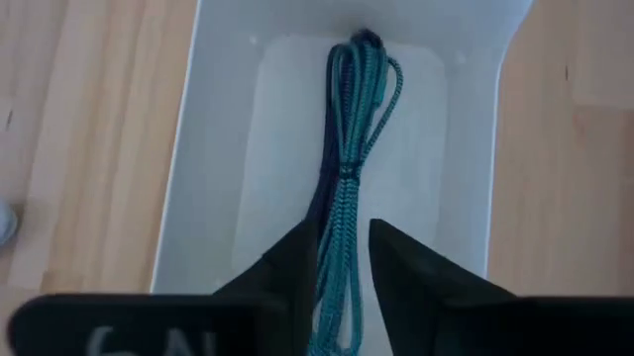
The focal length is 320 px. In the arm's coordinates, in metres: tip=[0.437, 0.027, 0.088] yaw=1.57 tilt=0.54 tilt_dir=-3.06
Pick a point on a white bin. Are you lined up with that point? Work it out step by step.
White bin: at (248, 147)
Where the gripper would land: (345, 238)
Error right in the picture ~ -0.059 m
Error up in the picture ~ 0.056 m
Picture right, in the arm's axes = (cos(yaw), sin(yaw)) = (cos(1.57), sin(1.57)) = (0.001, 1.000)
Picture up, in the arm's axes = (-sin(yaw), cos(yaw)) = (-1.000, 0.001)
Move = error right * picture right + error up * picture up = -0.059 * (0.001, 1.000) + 0.056 * (-1.000, 0.001) = (-0.056, -0.059) m
Goal = tip + move = (0.437, 0.027) + (-0.056, -0.059) = (0.381, -0.032) m
Length of the move = sqrt((-0.056)**2 + (-0.059)**2) = 0.081 m
Lined up (within 0.02 m)? 0.081 >= 0.02, so no
